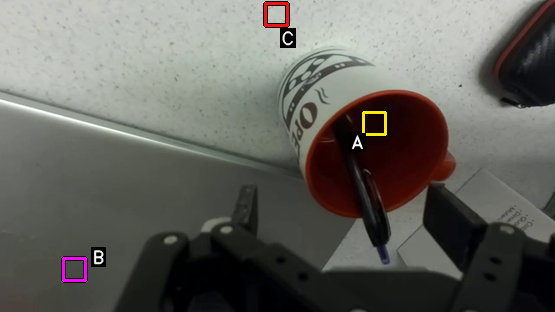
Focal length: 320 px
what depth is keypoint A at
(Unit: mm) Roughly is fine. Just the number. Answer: 241
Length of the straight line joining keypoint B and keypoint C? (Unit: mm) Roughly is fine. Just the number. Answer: 273
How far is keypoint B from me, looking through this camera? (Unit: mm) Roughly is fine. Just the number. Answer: 281
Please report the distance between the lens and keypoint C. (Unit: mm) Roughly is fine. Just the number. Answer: 219
